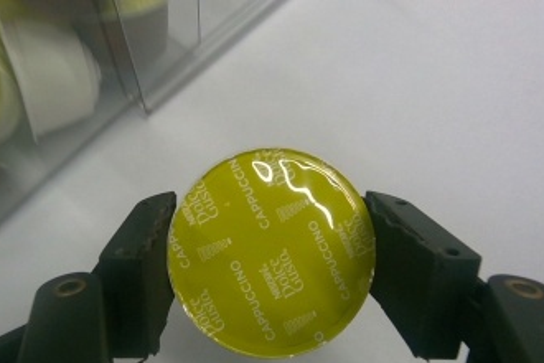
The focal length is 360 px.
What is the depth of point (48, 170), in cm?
17.0
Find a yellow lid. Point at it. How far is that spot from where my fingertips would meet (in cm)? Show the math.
Where the fingertips would meet: pixel (266, 218), depth ≈ 11.2 cm
Yellow lid: pixel (271, 236), depth ≈ 8.6 cm
Forward = object depth − fingertip depth = 8.6 − 11.2 = -2.6 cm
Right of the fingertips ≈ -0.1 cm
Down from the fingertips ≈ 0.3 cm
Distance = √(forward² + right² + down²) = √((-2.6)² + (-0.1)² + 0.3²) = 2.6 cm
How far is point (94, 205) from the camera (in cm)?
16.5
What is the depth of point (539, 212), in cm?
17.8
